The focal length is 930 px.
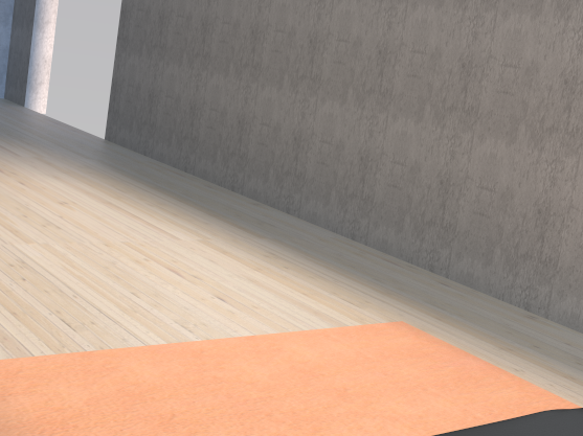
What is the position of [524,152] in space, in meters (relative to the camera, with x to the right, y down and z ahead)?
(0.90, -0.26, 3.67)

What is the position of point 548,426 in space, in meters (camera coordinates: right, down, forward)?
(0.19, 0.16, 0.72)

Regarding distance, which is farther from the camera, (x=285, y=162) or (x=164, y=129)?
(x=164, y=129)

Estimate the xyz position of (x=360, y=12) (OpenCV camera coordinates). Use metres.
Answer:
(0.33, -0.97, 4.37)

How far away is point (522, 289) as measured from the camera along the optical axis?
3.69 m

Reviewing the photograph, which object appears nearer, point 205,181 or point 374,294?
point 374,294

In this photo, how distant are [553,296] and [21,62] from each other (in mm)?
5270

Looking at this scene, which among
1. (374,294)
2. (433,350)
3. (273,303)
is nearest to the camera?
(433,350)

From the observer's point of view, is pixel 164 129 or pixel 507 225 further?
pixel 164 129

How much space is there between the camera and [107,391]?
89.2 inches

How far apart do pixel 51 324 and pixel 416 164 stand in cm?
199

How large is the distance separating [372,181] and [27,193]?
1608 millimetres

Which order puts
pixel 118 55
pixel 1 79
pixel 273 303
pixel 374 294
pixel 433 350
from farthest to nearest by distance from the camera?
pixel 1 79
pixel 118 55
pixel 374 294
pixel 273 303
pixel 433 350

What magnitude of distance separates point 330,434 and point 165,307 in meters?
0.91

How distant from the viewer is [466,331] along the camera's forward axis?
3.27 m

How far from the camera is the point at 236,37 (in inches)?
202

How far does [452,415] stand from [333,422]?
1.20 ft

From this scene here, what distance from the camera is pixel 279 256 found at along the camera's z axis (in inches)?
153

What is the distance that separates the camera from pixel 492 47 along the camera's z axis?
3.79 meters

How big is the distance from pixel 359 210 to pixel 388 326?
128cm

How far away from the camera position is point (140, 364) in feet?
8.10

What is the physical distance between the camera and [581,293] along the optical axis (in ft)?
11.5

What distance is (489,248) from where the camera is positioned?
381 centimetres
